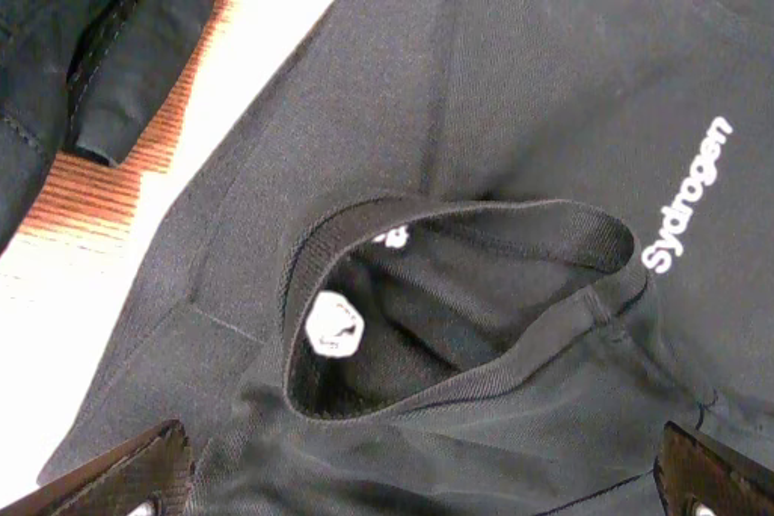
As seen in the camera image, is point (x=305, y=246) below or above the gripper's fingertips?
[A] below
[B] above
B
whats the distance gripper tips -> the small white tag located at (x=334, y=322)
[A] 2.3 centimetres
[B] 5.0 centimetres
B
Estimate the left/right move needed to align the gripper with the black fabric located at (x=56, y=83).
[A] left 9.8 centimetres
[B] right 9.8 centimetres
A
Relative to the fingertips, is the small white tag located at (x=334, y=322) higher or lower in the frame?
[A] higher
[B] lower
A
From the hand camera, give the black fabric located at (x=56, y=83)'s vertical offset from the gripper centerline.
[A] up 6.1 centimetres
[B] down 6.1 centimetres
A
